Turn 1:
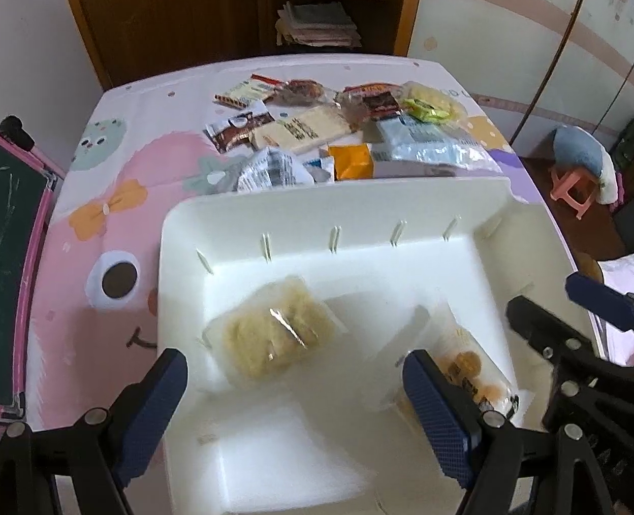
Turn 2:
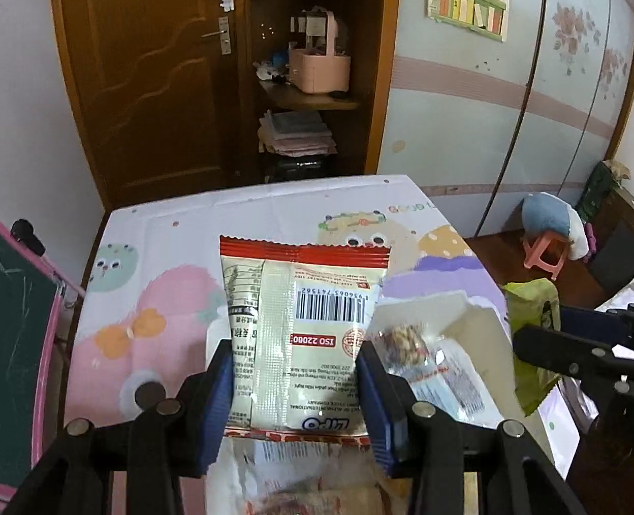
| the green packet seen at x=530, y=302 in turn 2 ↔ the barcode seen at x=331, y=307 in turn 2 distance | 4.0 inches |
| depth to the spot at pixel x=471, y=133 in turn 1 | 15.6 inches |
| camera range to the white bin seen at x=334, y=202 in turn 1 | 9.3 inches |
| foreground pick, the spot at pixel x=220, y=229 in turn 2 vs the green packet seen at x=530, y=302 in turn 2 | The green packet seen at x=530, y=302 in turn 2 |
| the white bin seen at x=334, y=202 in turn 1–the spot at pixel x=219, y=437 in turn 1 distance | 7.9 inches |
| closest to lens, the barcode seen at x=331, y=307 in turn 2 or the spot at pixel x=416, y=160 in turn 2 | The barcode seen at x=331, y=307 in turn 2 |
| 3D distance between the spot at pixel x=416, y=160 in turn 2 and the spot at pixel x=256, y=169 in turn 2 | 34.5 inches |
